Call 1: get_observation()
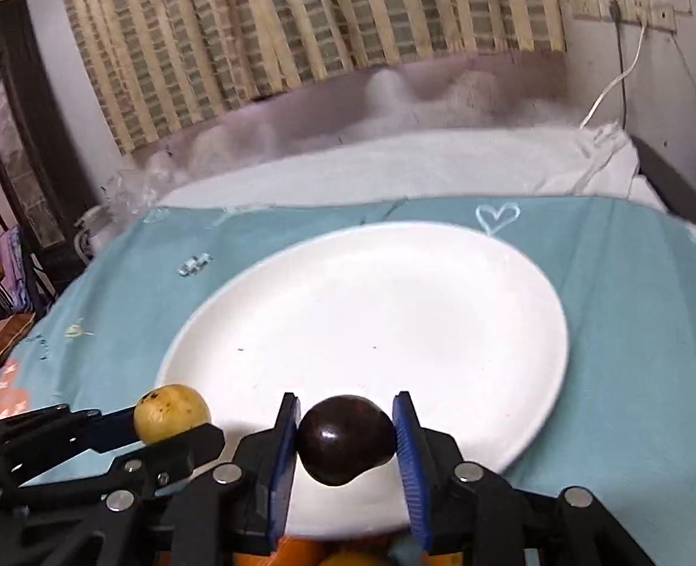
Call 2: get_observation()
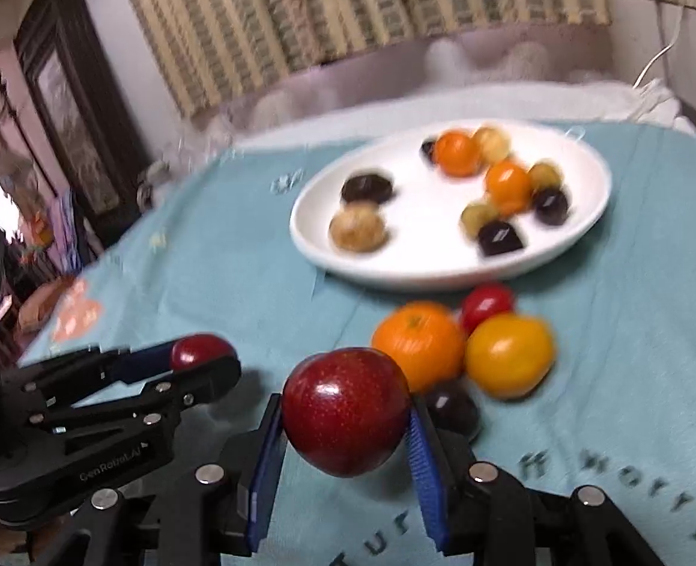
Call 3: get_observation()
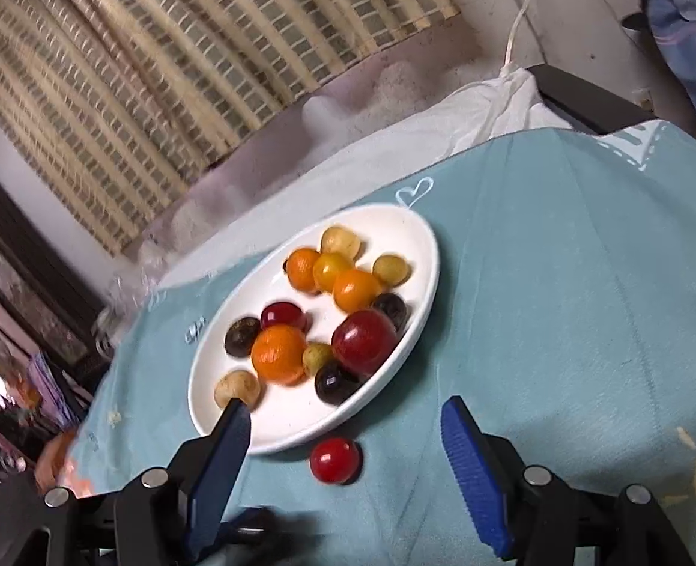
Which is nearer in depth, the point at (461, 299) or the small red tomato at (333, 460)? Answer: the small red tomato at (333, 460)
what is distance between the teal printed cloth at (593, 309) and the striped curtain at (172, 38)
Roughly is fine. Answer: roughly 1058 mm
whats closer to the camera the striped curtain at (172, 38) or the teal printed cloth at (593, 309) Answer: the teal printed cloth
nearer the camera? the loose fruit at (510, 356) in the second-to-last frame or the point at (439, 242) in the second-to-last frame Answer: the loose fruit at (510, 356) in the second-to-last frame
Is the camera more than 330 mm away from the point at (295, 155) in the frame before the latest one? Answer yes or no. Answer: yes
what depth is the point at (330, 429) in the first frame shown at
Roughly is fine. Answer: roughly 107 mm
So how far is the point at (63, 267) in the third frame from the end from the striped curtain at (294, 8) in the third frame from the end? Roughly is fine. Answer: roughly 1538 mm
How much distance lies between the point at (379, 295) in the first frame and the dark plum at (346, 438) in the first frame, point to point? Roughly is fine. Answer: roughly 188 mm
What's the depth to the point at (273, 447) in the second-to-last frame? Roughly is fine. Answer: roughly 91 mm
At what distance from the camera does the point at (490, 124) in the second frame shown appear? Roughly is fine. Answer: roughly 335 mm
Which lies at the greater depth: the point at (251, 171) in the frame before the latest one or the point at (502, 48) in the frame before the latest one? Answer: the point at (502, 48) in the frame before the latest one
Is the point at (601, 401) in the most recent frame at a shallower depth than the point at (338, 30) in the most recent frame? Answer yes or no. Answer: yes
